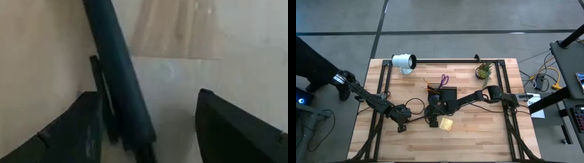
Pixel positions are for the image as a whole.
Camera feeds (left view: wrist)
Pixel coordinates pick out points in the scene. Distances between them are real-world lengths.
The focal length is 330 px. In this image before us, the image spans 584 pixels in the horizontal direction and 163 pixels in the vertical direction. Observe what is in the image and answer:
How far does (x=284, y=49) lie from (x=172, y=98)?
0.05 meters

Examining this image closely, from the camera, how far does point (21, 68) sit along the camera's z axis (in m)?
0.11

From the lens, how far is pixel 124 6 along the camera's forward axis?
12.4cm

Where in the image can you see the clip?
(101, 90)

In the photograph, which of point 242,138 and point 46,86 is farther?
point 46,86

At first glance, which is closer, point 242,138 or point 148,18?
point 242,138

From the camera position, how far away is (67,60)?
0.379ft

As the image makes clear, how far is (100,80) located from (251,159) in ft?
0.19

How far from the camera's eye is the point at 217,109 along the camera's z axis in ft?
0.30

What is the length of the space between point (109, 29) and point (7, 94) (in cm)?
4.1

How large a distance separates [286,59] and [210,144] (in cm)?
5.2

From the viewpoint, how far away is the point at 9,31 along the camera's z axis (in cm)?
11.6

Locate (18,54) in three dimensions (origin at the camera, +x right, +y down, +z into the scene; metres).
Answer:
(-0.045, -0.009, 0.114)

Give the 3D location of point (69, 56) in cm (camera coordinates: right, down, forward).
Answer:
(-2.7, -0.9, 11.6)

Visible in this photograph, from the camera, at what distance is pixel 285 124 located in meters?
0.12

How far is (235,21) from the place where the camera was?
0.417 ft

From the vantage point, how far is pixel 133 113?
108 millimetres
